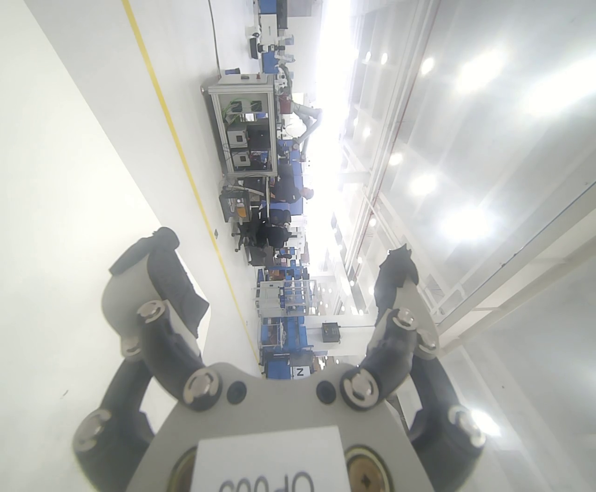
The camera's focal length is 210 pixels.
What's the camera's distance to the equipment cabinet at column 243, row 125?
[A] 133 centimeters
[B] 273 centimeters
[B] 273 centimeters
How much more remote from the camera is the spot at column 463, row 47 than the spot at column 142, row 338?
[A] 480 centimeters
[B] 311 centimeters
[B] 311 centimeters
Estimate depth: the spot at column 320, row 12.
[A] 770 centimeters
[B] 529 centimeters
[B] 529 centimeters
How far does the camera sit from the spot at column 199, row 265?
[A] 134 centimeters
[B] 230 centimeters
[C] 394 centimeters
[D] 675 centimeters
[B] 230 centimeters
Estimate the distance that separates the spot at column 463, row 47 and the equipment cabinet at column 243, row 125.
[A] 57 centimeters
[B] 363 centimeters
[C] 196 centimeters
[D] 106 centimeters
[B] 363 centimeters
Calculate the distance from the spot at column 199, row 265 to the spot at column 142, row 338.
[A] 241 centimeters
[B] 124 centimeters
[A] 241 centimeters
